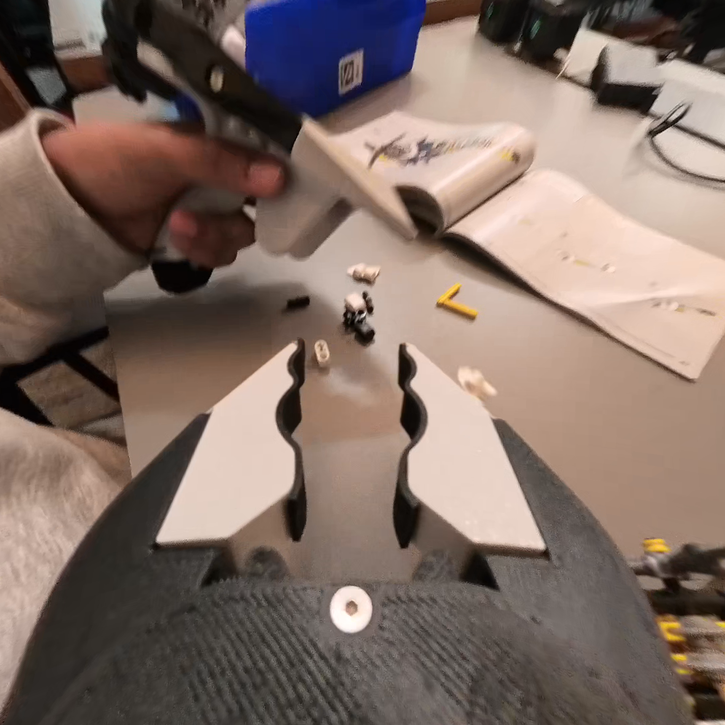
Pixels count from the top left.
> Which is closest to the camera between the grey tabletop at x=562, y=429 and the spot at x=284, y=340? Reply in plain English.
Comparing how far the grey tabletop at x=562, y=429 and the spot at x=284, y=340 are from the camera, the nearer is the grey tabletop at x=562, y=429.
> How far into the scene is the open white instruction booklet at x=584, y=267, counting from the camera in centimetres? No need to be exact. Reply in plain English.
The z-distance from the camera to the open white instruction booklet at x=584, y=267 is 26 centimetres.
> what is distance between the open white instruction booklet at x=584, y=267 and the little cream connector at x=321, y=353
Answer in centimetres. No need to be exact. Reply in plain English.
Measured in 3D, the distance from the open white instruction booklet at x=584, y=267 to the little cream connector at x=321, y=353 is 20 centimetres.
> Check if the spot at x=305, y=533 is closer to camera than the little cream connector at x=321, y=353.
yes
> What's the straight distance from the cream sleeve at x=5, y=215 over to the small black-and-white lego sub-assembly at x=359, y=315 in centimetres? No need to be exact. Reply in plain English.
The 3D distance between the cream sleeve at x=5, y=215 and the small black-and-white lego sub-assembly at x=359, y=315 comes to 19 centimetres.
